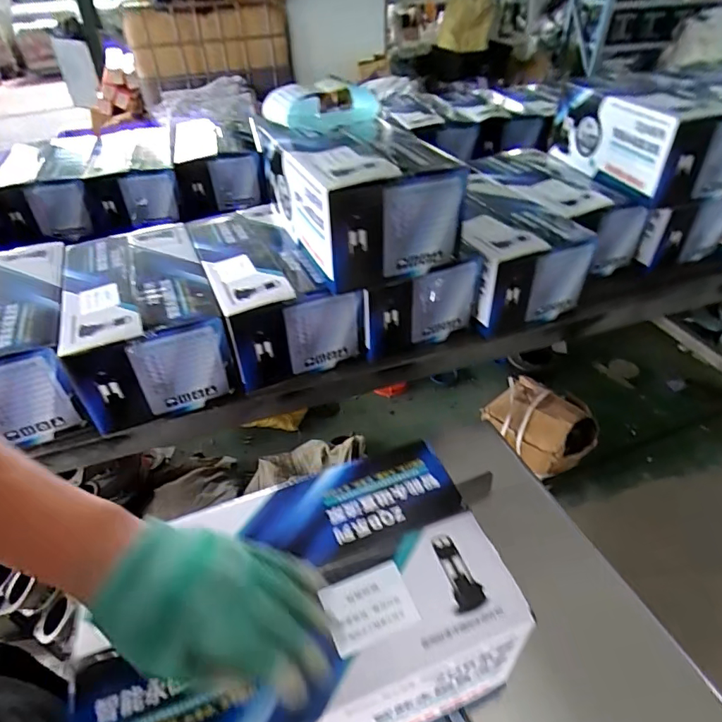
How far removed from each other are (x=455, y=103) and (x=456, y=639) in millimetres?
2088

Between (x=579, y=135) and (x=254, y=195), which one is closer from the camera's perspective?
(x=579, y=135)

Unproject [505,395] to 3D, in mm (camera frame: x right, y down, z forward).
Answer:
(469, 111, 1585)

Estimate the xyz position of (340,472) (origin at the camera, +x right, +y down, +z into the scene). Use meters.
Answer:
(-0.025, 0.132, 0.575)

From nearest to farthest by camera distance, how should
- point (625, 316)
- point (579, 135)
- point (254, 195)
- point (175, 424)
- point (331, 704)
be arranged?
point (331, 704), point (175, 424), point (625, 316), point (579, 135), point (254, 195)

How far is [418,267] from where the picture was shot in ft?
2.673

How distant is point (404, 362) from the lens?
3.052 ft

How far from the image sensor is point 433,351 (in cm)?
94.9

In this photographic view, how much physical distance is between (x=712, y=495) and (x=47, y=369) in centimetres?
176.8

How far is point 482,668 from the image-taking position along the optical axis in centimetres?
46.1

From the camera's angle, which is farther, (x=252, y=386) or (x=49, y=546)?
(x=252, y=386)

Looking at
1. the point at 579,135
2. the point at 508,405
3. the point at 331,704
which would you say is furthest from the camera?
the point at 508,405

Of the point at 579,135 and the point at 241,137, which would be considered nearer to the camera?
the point at 579,135

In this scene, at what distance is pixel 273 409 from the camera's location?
87.8 centimetres

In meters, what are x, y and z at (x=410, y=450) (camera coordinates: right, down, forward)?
(0.061, 0.111, 0.599)

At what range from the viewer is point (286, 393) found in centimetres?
87.4

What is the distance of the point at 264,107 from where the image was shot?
3.130ft

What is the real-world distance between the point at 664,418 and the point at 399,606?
1757 mm

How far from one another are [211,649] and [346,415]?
166.4 cm

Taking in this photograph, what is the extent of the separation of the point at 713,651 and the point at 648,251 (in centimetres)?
99.3

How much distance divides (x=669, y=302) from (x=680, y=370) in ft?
3.862

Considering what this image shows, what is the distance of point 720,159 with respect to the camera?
97.1 cm

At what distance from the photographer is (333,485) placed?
0.566 metres
